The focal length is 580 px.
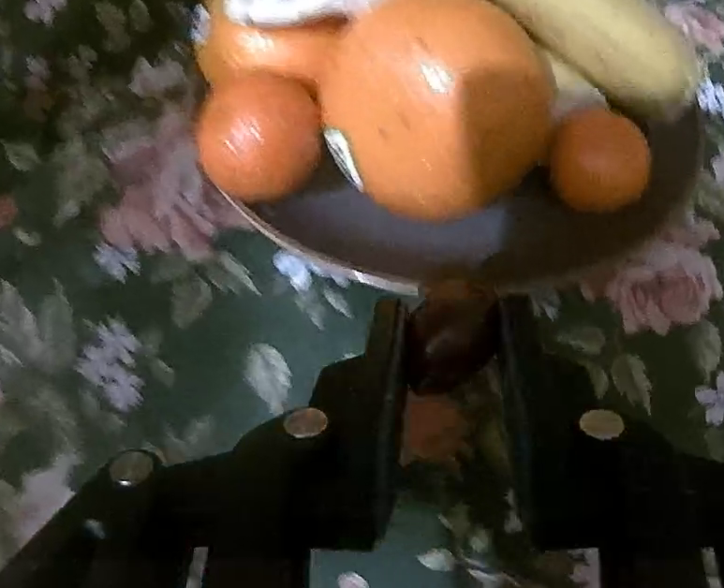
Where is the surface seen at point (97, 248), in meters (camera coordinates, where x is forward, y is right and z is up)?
(0.179, -0.088, 0.011)

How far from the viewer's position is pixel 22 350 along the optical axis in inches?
6.37

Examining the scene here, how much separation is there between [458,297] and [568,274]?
4.9 cm

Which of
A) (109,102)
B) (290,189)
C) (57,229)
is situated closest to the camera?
(290,189)

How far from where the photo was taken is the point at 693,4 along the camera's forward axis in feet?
0.847

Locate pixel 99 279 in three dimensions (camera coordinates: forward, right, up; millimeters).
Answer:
(175, -85, 1)

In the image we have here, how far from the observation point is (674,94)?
167mm

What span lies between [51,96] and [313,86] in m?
0.114

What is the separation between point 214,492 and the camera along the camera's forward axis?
0.242ft

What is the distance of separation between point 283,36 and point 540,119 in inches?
3.18

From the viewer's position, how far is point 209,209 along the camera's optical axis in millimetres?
189

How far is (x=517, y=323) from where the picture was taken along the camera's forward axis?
0.110 m

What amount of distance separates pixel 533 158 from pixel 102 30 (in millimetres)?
170

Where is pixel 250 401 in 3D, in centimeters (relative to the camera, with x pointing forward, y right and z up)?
(15.7, -3.1, -3.0)

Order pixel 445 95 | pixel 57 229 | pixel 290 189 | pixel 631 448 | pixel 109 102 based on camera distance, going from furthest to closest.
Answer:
pixel 109 102, pixel 57 229, pixel 290 189, pixel 445 95, pixel 631 448

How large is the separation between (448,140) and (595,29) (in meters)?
0.074

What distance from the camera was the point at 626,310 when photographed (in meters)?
0.168

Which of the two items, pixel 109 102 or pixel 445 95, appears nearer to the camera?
pixel 445 95

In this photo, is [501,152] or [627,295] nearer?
[501,152]

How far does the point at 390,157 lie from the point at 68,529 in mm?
114

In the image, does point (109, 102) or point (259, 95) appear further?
point (109, 102)

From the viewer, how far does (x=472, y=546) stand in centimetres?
13.3

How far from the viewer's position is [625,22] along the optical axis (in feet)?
0.519
